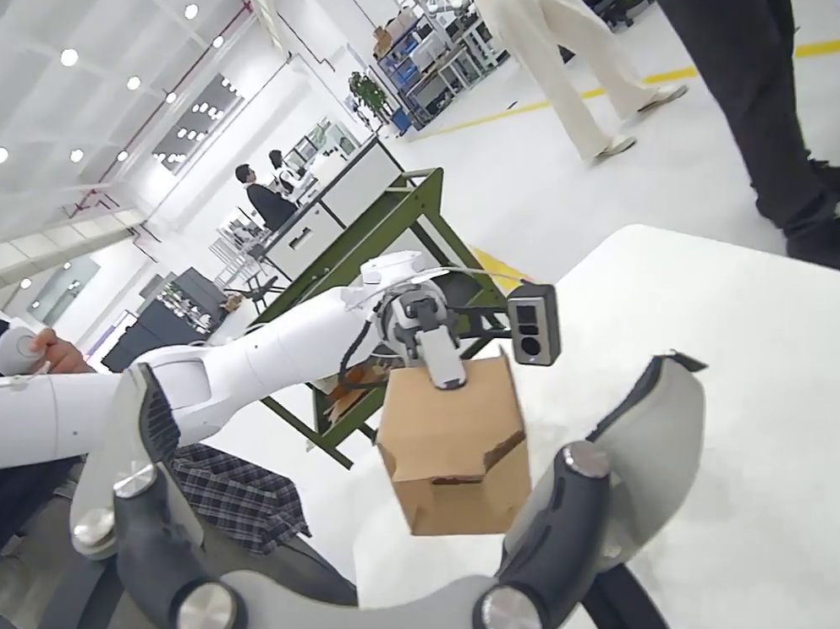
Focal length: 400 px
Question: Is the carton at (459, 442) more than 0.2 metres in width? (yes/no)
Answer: no

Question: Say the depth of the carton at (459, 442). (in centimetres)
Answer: 22.3 centimetres

